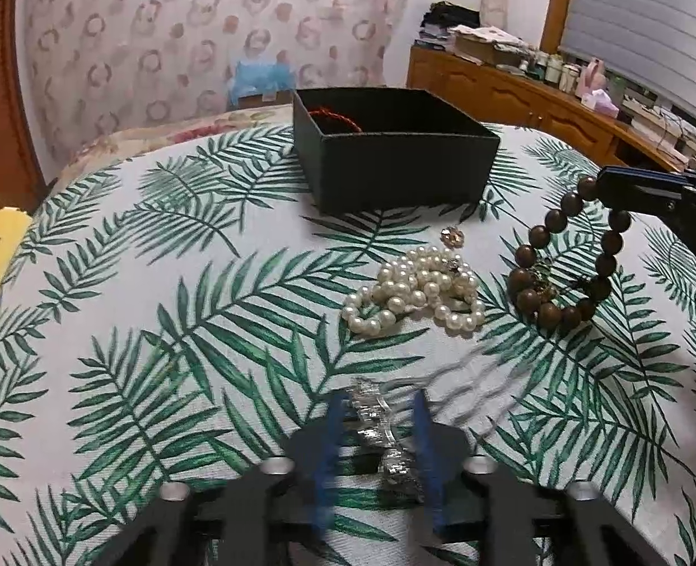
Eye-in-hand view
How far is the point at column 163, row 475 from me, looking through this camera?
Somewhere near 10.6 centimetres.
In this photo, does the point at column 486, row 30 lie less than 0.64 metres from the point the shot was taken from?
No.
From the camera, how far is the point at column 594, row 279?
Close to 15.2 centimetres.
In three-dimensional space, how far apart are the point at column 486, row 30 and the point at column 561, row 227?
201.3 centimetres or so.
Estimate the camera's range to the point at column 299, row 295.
Its depth is about 17.5 centimetres.
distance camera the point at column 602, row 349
It's roughly 15.6 centimetres from the lens.
